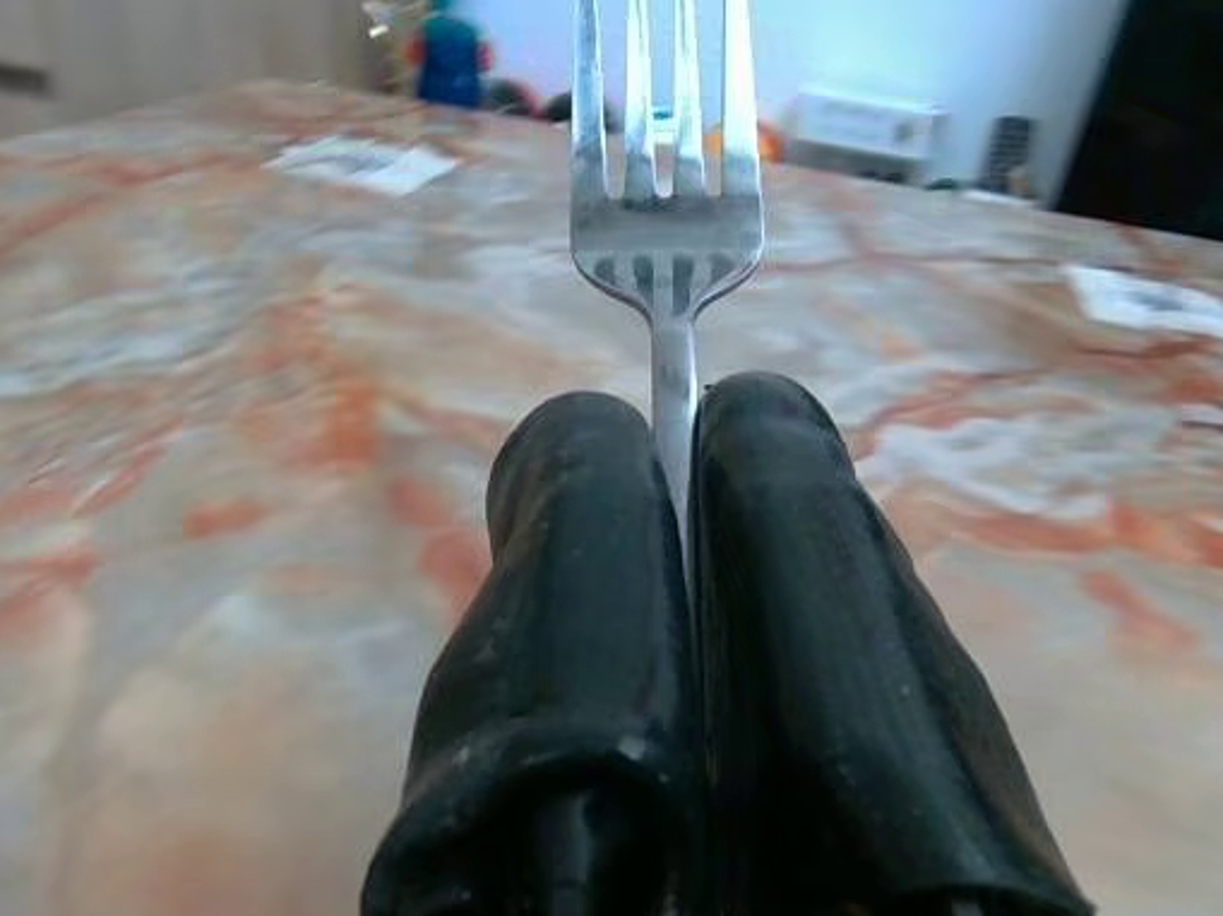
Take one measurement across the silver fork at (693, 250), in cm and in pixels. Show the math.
Actual size ≈ 2.3 cm
Endpoints: (573, 254), (760, 248)
Size in the image = √((760 − 573)² + (254 − 248)²) = 187 px
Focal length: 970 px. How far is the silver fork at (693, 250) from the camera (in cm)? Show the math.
Distance from the camera = focal length × actual size / size in the image = 970 × 2.3 / 187 = 11.9 cm
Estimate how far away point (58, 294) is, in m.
0.422
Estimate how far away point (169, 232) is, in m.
0.502
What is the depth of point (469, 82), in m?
1.104
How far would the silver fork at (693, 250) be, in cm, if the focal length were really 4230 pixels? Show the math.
Distance from the camera = focal length × actual size / size in the image = 4230 × 2.3 / 187 = 52.0 cm
